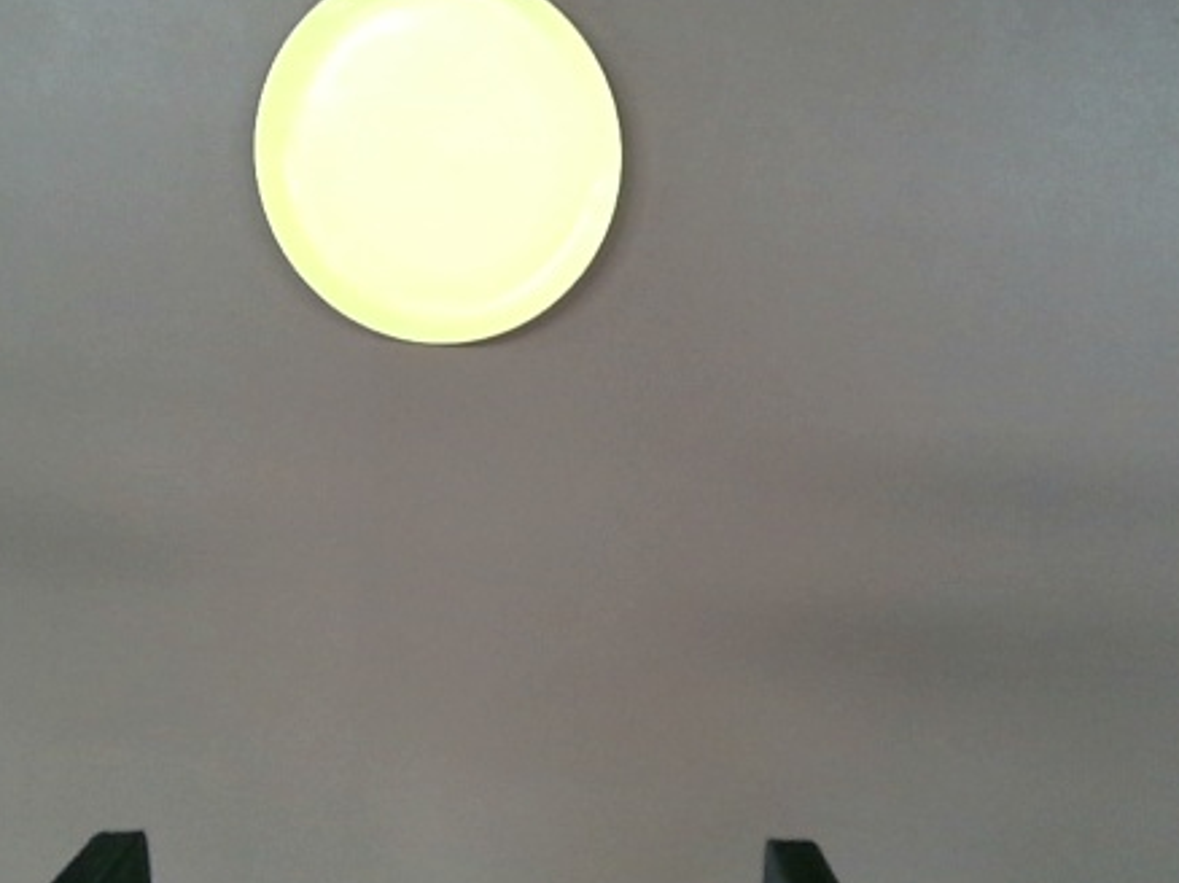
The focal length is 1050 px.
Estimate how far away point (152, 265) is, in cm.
56.4
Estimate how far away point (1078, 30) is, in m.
0.510
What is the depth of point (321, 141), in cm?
53.6
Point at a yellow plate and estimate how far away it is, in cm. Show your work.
Location: (437, 125)
Opposite edges: (257, 152), (620, 152)
Apparent size = 620 - 257 = 363 px
Actual size: about 18.5 cm
Distance = focal length * actual size / apparent size = 1050 * 18.5 / 363 = 53.5 cm
